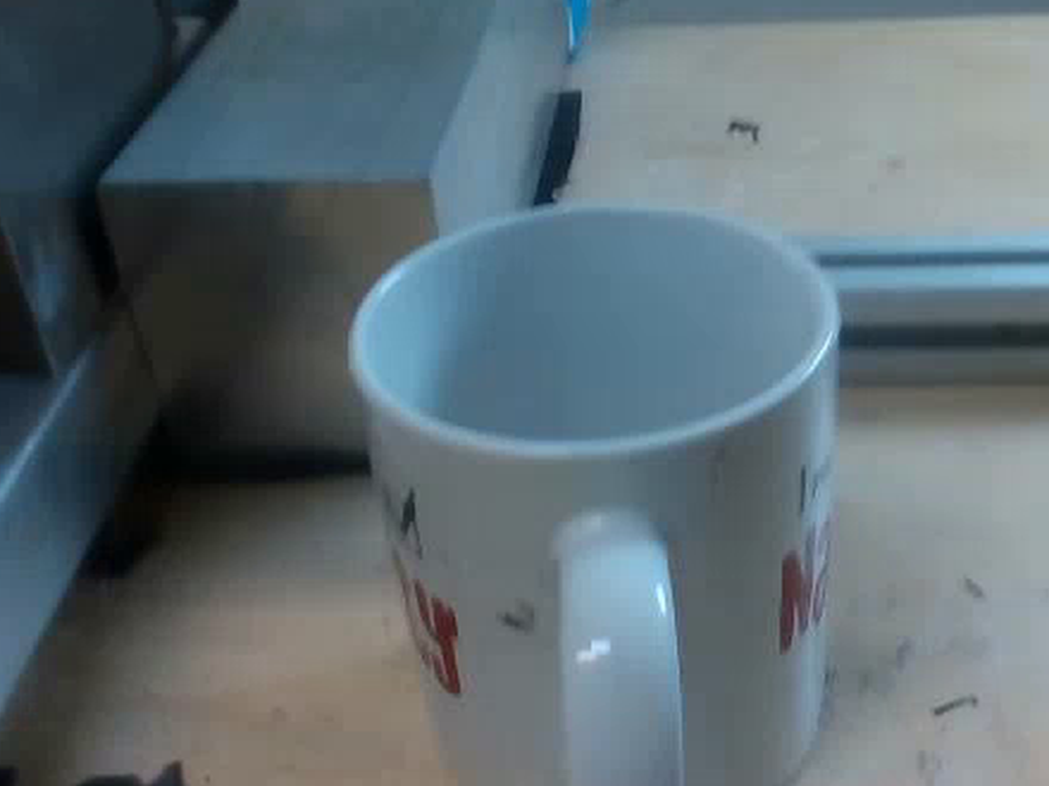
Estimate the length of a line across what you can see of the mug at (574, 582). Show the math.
Actual span ~ 7.6 cm
Endpoints: (399, 576), (823, 592)
Span in the image = sqrt((823 - 399)**2 + (592 - 576)**2) = 424 px
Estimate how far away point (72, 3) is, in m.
0.334
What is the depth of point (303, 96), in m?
0.373
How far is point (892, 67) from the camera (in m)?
0.564
